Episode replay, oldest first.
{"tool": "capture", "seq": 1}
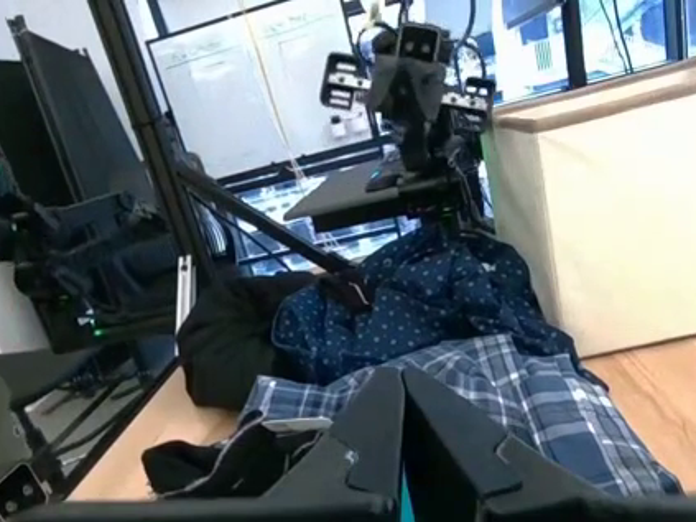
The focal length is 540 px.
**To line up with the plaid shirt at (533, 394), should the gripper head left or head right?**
right

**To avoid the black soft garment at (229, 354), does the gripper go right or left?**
right

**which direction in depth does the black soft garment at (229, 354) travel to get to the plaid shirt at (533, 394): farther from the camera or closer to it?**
closer

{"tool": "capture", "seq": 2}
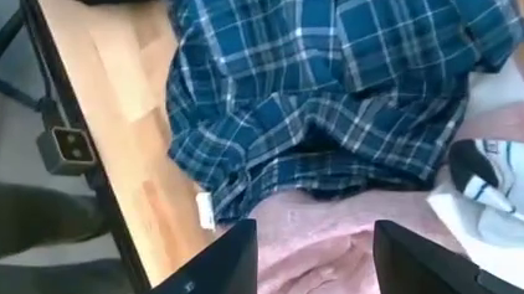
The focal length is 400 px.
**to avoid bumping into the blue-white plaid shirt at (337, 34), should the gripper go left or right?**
left

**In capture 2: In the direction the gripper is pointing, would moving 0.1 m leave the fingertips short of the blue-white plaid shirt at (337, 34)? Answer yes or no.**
yes

